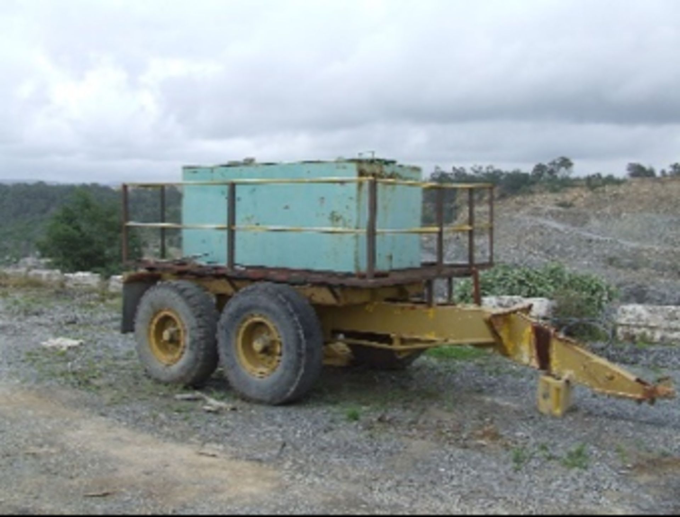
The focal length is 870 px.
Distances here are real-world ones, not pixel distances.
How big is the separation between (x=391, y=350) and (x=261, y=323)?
1.49 meters

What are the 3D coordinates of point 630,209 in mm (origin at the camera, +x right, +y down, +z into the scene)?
(14076, -2373, 42062)

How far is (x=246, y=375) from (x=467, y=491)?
3071mm

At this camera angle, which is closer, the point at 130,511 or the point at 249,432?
the point at 130,511

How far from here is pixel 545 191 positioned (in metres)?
51.1

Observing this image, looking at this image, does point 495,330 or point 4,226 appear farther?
point 4,226

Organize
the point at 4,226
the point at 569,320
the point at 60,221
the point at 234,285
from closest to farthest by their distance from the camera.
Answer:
the point at 234,285, the point at 569,320, the point at 60,221, the point at 4,226

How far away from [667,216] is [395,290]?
112ft

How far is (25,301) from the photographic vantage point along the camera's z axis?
1606cm

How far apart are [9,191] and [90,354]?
2824 inches

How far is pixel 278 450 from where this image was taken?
21.4 ft

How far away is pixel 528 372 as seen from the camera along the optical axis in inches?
371

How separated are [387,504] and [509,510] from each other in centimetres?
73

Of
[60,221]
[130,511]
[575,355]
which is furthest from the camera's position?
[60,221]

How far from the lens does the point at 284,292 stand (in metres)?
7.83

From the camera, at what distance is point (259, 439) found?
6.85m

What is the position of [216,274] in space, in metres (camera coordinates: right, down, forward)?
(-1.21, 0.16, 8.53)

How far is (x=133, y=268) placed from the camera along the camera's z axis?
972 centimetres

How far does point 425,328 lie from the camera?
7.79 metres

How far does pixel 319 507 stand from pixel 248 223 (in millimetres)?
3695

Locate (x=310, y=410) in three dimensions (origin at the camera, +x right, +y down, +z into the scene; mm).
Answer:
(-266, 1350, 7715)

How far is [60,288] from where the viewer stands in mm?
18000

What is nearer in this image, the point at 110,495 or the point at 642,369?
the point at 110,495
